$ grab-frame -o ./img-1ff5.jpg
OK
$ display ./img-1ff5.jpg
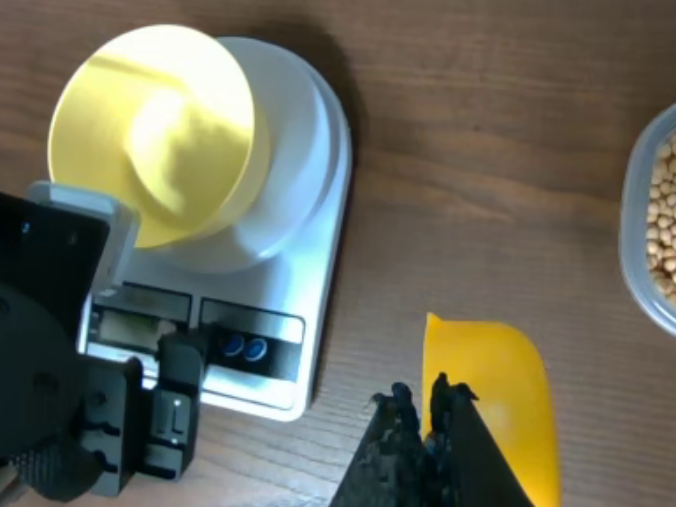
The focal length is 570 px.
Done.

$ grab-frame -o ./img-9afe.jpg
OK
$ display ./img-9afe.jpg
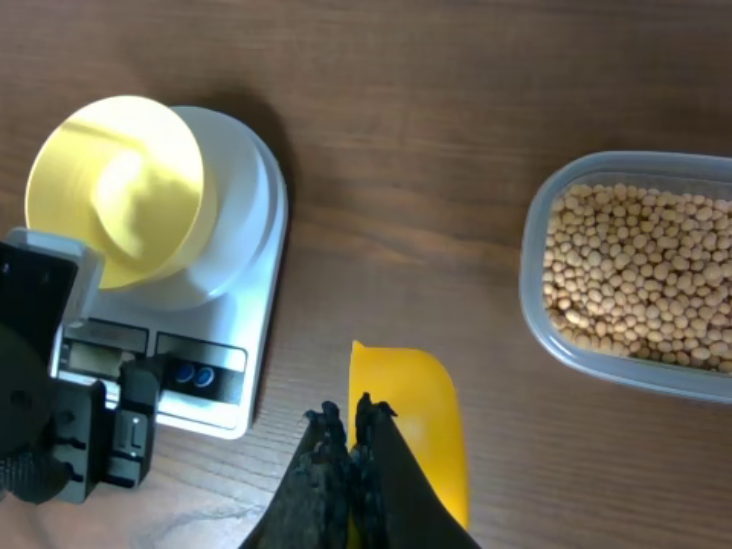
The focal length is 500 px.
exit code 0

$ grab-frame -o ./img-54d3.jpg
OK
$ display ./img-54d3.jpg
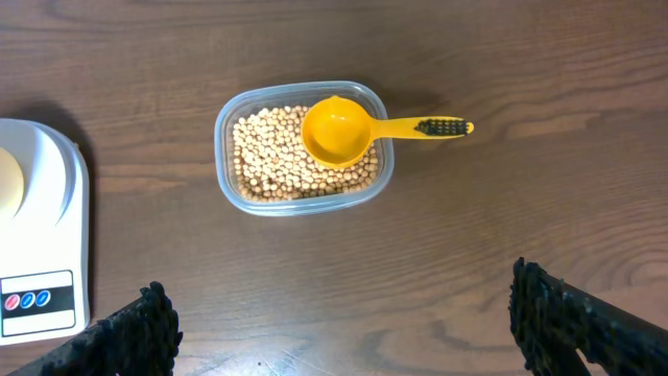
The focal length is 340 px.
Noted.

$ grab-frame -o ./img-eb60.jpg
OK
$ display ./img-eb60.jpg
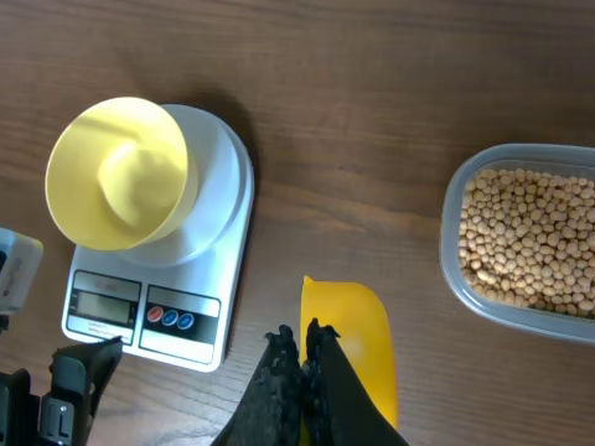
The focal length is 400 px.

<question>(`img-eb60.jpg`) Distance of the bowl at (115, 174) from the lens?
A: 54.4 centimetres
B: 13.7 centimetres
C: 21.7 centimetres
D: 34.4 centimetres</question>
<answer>D: 34.4 centimetres</answer>
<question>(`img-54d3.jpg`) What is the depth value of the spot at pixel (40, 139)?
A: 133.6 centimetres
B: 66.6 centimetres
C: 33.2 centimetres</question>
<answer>C: 33.2 centimetres</answer>
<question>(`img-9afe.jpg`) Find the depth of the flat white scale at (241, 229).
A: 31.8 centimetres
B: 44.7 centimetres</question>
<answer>A: 31.8 centimetres</answer>
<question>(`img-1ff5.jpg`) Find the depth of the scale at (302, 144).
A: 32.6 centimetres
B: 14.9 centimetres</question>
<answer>A: 32.6 centimetres</answer>
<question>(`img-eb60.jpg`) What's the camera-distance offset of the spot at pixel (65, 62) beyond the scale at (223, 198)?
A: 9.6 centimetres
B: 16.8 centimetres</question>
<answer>A: 9.6 centimetres</answer>
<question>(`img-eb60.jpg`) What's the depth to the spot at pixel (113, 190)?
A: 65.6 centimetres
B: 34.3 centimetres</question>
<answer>B: 34.3 centimetres</answer>
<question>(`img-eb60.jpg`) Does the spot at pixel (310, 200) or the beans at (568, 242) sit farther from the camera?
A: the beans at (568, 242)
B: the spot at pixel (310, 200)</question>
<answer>B: the spot at pixel (310, 200)</answer>
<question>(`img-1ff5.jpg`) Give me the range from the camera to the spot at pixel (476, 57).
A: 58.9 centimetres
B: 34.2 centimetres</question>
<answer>B: 34.2 centimetres</answer>
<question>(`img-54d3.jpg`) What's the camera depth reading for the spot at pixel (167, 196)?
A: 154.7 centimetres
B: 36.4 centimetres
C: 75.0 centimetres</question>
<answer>B: 36.4 centimetres</answer>
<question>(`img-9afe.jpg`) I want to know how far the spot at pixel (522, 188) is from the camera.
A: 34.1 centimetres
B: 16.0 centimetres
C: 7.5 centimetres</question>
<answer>A: 34.1 centimetres</answer>
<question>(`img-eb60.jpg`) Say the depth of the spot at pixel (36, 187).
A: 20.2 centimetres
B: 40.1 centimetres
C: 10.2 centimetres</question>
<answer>B: 40.1 centimetres</answer>
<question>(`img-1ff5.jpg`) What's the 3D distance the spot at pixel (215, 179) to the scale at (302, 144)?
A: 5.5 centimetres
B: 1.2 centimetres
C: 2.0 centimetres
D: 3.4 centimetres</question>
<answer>A: 5.5 centimetres</answer>
